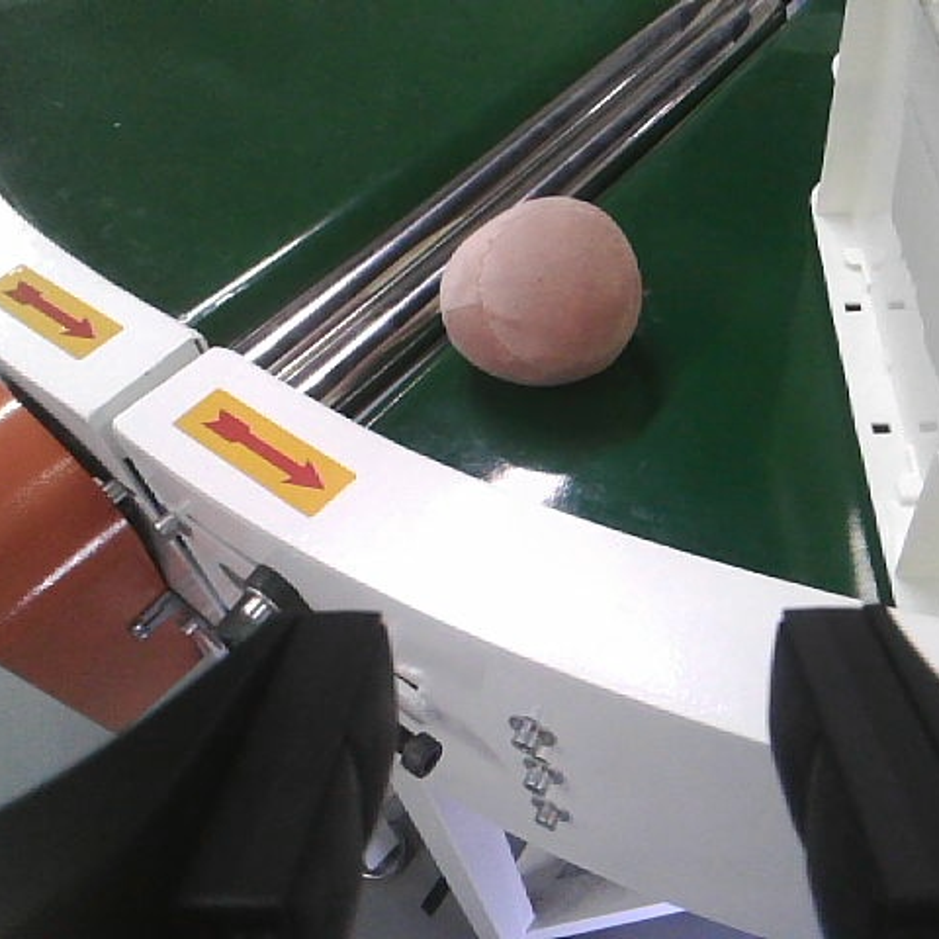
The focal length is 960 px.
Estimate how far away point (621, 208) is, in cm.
54.3
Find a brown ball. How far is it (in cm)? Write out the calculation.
Pixel: (542, 284)
Edge pixels: (441, 291), (640, 291)
Span in the image = 640 − 441 = 199 px
Real span ≈ 8.9 cm
Distance from the camera = focal length × real span / span in the image = 960 × 8.9 / 199 = 42.9 cm
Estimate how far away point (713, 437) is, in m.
0.425
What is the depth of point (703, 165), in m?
0.564
